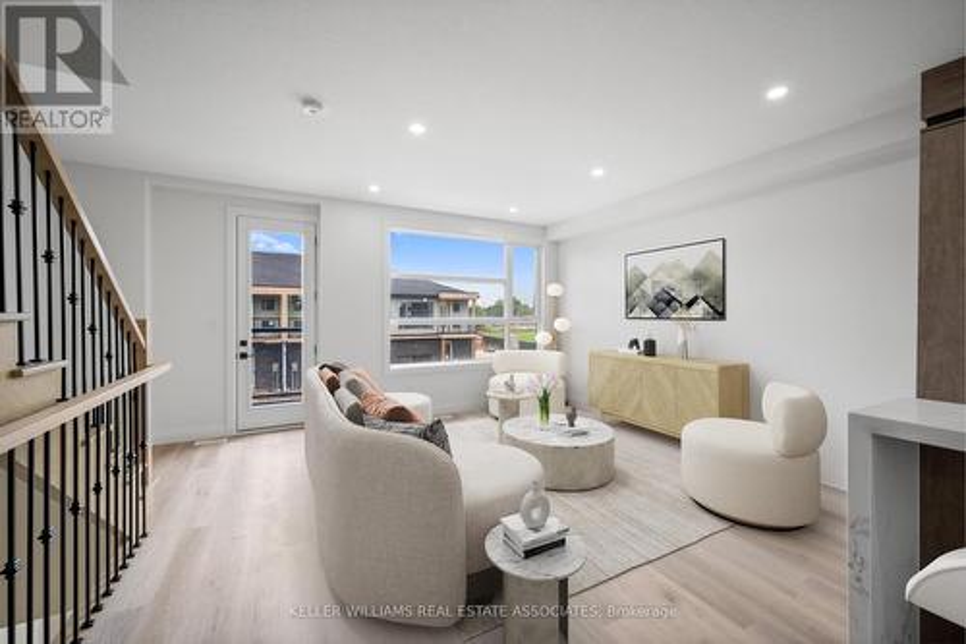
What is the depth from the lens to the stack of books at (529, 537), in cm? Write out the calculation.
Edges: (502, 532), (568, 532)
True size parallel to the image plane ≈ 25.3 cm
Apparent size = 568 - 502 = 66 px
Focal length ≈ 410 px
Depth = focal length * true size / apparent size = 410 * 25.3 / 66 = 157.2 cm
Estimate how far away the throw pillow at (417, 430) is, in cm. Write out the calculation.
Edges: (364, 415), (450, 444)
True size parallel to the image plane ≈ 40.3 cm
Apparent size = sqrt((450 - 364)^2 + (444 - 415)^2) = 91 px
Depth = focal length * true size / apparent size = 410 * 40.3 / 91 = 181.6 cm
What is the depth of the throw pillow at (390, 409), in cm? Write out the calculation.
Edges: (359, 401), (420, 418)
True size parallel to the image plane ≈ 31.9 cm
Apparent size = sqrt((420 - 359)^2 + (418 - 401)^2) = 63 px
Depth = focal length * true size / apparent size = 410 * 31.9 / 63 = 207.6 cm
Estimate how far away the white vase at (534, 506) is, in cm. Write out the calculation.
Edges: (535, 481), (535, 531)
True size parallel to the image plane ≈ 19.4 cm
Apparent size = 531 - 481 = 50 px
Depth = focal length * true size / apparent size = 410 * 19.4 / 50 = 159.1 cm
